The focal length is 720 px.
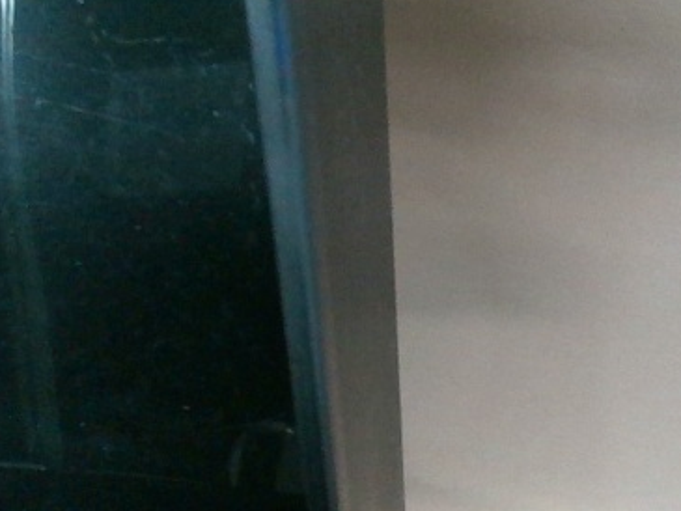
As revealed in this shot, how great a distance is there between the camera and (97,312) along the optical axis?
0.221m

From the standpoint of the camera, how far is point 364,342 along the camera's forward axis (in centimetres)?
13.1

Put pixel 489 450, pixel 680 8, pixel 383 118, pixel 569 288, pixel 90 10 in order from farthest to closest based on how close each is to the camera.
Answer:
pixel 489 450 → pixel 569 288 → pixel 680 8 → pixel 90 10 → pixel 383 118

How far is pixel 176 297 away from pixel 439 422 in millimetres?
154

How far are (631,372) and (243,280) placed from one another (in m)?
0.160

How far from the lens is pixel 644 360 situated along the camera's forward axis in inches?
10.53

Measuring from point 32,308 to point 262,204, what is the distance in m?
0.084

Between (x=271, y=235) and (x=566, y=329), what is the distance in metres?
0.136

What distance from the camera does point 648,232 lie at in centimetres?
24.8

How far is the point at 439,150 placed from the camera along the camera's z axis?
27.2 cm

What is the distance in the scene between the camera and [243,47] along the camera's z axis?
0.188 metres

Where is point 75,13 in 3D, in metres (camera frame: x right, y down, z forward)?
(-0.067, -0.061, 0.195)

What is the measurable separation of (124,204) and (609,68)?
6.21 inches

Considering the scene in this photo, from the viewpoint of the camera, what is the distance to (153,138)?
20.0 cm

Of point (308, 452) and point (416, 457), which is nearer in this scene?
point (308, 452)

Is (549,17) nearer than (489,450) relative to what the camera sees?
Yes

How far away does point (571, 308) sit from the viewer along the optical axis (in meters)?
0.272

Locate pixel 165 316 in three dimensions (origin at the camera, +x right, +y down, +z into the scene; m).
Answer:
(-0.051, 0.018, 0.216)

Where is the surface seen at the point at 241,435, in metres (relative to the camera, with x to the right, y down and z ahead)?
(-0.030, 0.055, 0.222)

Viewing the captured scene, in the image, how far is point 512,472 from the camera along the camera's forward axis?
31.5cm

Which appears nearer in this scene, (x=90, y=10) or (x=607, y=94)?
(x=90, y=10)

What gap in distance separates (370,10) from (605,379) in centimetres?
18.7

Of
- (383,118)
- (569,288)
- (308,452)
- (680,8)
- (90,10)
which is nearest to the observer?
(308,452)
